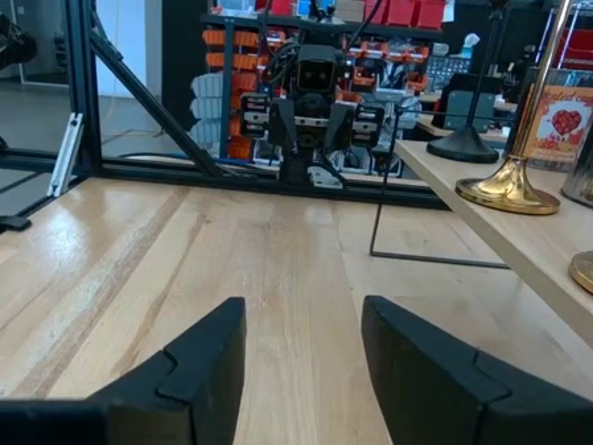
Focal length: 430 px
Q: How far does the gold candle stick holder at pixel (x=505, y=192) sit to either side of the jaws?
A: 6.0 inches right or so.
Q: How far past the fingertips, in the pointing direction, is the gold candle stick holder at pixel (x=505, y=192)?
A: Close to 7.2 inches.
